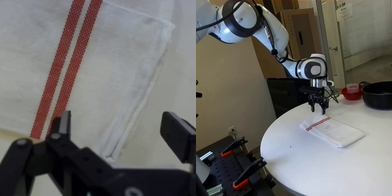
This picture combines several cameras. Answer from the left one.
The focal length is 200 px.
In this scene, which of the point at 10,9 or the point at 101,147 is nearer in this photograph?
the point at 10,9

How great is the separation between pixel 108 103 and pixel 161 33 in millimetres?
82

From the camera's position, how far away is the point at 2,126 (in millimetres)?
182

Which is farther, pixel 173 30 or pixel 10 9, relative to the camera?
pixel 173 30

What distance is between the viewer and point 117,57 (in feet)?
0.620

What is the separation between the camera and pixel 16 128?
0.184 meters

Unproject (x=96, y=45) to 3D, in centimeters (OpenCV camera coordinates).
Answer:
(-0.2, -4.8, 18.6)

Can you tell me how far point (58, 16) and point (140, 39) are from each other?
7.9 centimetres

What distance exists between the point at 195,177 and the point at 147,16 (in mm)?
150

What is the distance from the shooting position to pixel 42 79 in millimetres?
181

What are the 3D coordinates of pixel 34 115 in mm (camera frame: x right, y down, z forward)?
(-60, 16, 184)

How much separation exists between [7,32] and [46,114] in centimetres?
8.1

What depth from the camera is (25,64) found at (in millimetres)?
176

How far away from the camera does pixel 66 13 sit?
0.177 metres

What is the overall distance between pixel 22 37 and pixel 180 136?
0.494 feet

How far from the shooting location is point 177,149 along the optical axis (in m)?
0.147

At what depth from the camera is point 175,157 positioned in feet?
0.724

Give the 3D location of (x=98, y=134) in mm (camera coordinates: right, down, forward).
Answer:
(1, 35, 194)

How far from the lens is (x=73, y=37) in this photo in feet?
0.594

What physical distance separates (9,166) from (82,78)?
0.112 m
